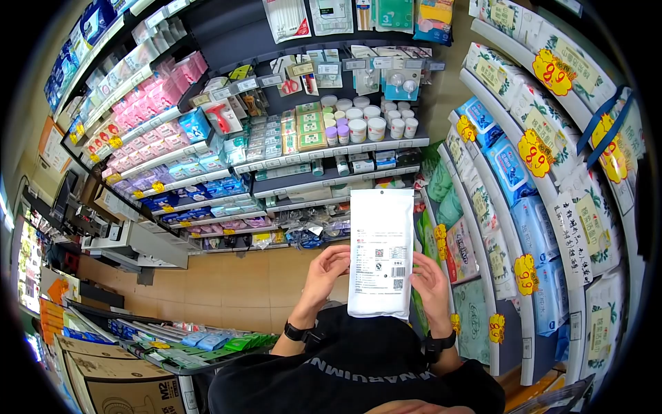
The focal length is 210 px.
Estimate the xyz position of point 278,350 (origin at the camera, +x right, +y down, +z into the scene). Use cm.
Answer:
(-11.1, 33.3, 40.2)

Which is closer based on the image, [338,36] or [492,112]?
[492,112]

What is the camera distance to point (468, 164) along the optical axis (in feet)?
1.926

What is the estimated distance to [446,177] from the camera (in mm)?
815

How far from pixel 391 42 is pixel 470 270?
928 millimetres

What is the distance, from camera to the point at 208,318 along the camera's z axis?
153.6 centimetres

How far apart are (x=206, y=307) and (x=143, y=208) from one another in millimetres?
1060

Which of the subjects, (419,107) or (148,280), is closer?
(419,107)

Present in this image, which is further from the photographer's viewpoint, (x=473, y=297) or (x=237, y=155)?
(x=237, y=155)

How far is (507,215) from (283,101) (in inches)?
39.24

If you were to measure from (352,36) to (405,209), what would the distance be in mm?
681

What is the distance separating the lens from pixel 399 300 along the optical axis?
1.313ft

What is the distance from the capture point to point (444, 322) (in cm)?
33.8

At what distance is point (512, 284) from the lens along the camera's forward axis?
1.267 ft

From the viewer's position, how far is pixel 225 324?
151.0 cm

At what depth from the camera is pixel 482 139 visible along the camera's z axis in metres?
0.479

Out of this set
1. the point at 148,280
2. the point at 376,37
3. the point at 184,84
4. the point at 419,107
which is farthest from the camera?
the point at 148,280

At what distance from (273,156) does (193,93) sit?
0.443 metres

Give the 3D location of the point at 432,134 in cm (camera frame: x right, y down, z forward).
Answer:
(59.5, -40.7, 104.9)

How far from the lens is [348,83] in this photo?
0.786 meters

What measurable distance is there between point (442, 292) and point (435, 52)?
99.6 centimetres

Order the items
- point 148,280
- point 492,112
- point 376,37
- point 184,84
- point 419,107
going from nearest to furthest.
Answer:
point 492,112 < point 184,84 < point 376,37 < point 419,107 < point 148,280

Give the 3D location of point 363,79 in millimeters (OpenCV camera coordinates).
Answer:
(140, -493, 717)
